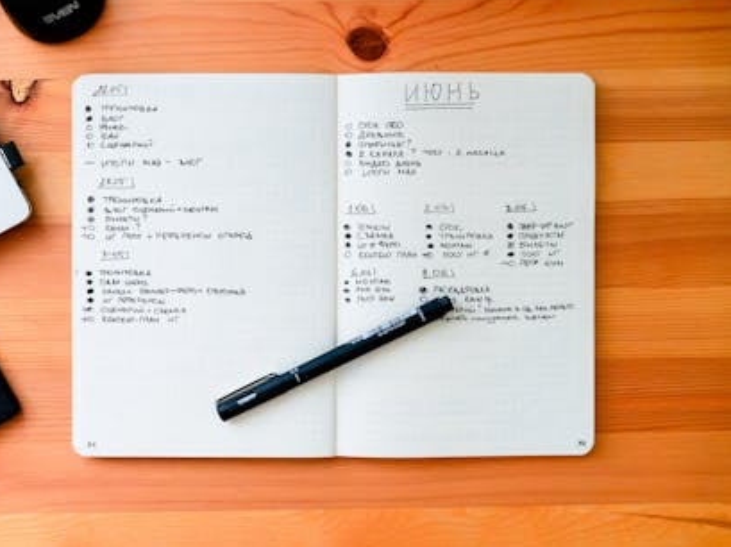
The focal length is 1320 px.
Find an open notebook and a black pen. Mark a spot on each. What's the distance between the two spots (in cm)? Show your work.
Open notebook: at (335, 263), depth ≈ 72.6 cm
Black pen: at (329, 360), depth ≈ 71.6 cm
Gap across the image ≈ 5.2 cm
Depth gap = 72.6 − 71.6 = 1.0 cm
Total distance = √(gap across the image² + depth gap²) = √(5.2² + 1.0²) = 5.3 cm
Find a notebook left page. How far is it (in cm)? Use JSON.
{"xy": [201, 261], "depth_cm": 72.5}
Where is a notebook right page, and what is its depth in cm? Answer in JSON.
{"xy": [476, 249], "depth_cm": 72.6}
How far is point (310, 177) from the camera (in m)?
0.724
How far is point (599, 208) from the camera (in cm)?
73.2
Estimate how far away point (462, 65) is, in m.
0.727
